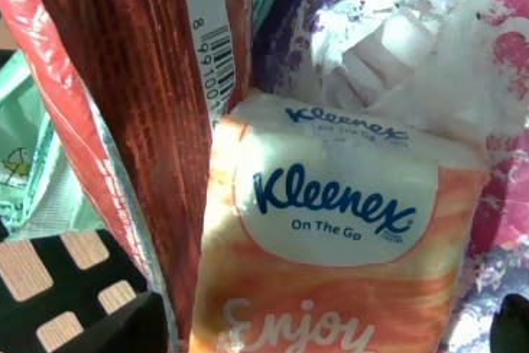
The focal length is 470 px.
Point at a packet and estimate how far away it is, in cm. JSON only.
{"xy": [343, 196], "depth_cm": 9.0}
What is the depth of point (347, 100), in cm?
10.5
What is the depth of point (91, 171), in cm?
9.3
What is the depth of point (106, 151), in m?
0.08
